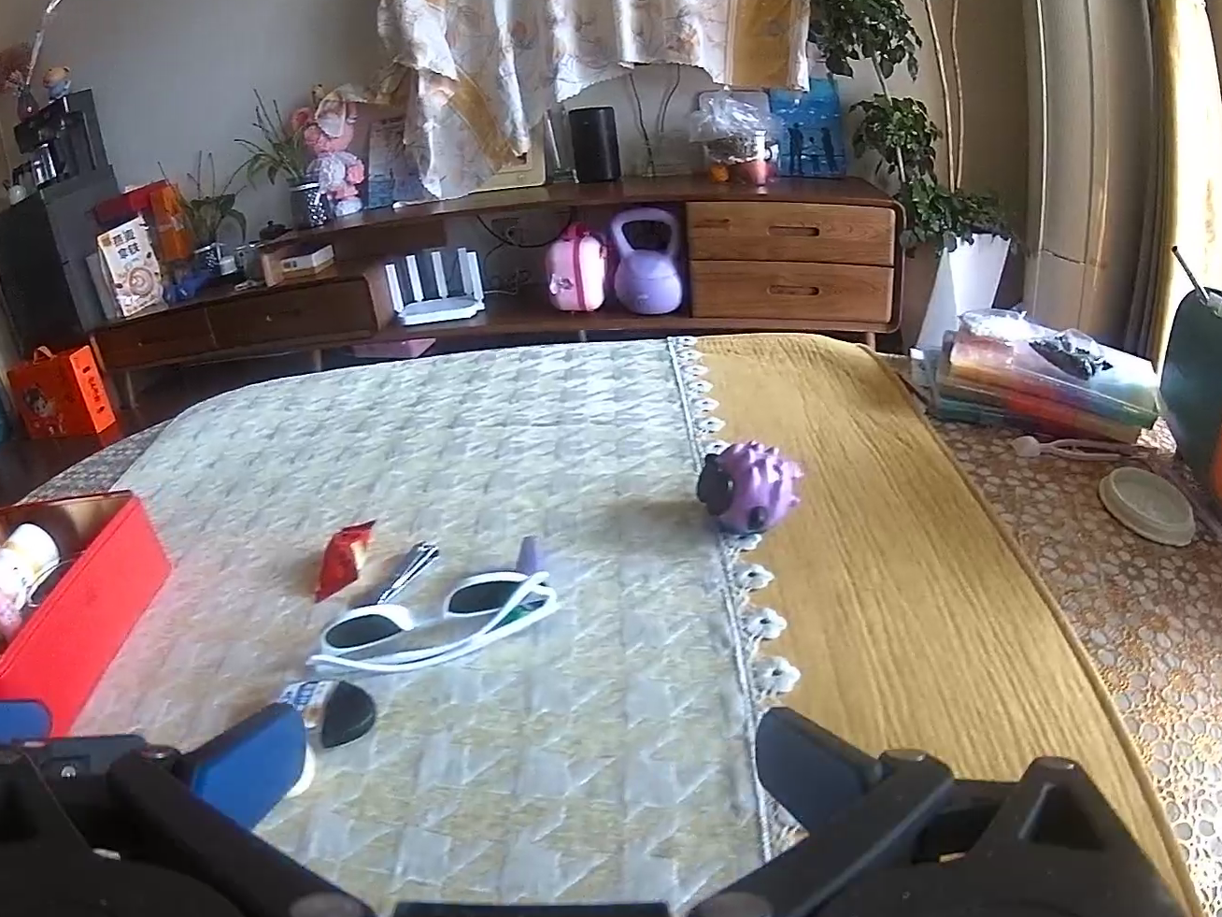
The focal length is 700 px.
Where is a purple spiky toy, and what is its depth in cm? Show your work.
Pixel: (749, 487)
Opposite edges: (696, 481), (799, 499)
Size in pixels = √((799 − 696)² + (499 − 481)²) = 105 px
Physical size ≈ 5.9 cm
Depth = focal length × physical size ÷ size in pixels = 700 × 5.9 ÷ 105 = 39.3 cm
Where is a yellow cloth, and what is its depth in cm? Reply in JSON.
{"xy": [903, 585], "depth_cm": 33.2}
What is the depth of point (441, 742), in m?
0.296
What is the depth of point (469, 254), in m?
1.757
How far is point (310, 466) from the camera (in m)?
0.528
